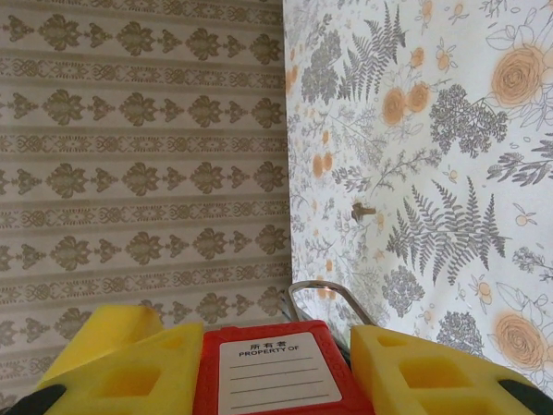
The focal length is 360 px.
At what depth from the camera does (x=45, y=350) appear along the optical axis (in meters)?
0.693

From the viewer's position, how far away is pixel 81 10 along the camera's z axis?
0.687 meters

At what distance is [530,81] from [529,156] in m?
0.052

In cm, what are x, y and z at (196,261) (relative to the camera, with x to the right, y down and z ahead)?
(-17.1, 11.4, 77.2)

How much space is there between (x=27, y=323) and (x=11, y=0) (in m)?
0.604

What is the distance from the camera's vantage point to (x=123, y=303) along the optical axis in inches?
28.85

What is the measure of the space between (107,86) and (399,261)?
63.6cm

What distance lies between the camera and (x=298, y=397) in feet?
0.260

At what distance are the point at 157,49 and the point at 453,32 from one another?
0.605m

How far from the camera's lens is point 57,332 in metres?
0.698

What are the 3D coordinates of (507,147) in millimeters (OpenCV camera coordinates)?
(173, -45, 267)

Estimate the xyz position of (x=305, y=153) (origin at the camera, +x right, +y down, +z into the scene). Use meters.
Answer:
(0.052, -0.097, 0.650)

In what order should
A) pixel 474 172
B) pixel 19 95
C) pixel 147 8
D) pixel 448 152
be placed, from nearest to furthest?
pixel 474 172
pixel 448 152
pixel 19 95
pixel 147 8

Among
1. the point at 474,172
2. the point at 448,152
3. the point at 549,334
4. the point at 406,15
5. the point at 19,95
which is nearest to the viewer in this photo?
the point at 549,334

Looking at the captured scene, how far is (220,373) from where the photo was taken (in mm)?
85

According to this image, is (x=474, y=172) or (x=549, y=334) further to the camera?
(x=474, y=172)

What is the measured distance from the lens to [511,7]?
258mm

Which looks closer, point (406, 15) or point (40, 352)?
point (406, 15)

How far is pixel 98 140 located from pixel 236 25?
1.243ft

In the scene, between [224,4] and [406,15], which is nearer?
[406,15]

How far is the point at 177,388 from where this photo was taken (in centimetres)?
6.2

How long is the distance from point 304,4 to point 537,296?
0.568 m

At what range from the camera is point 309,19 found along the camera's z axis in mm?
602
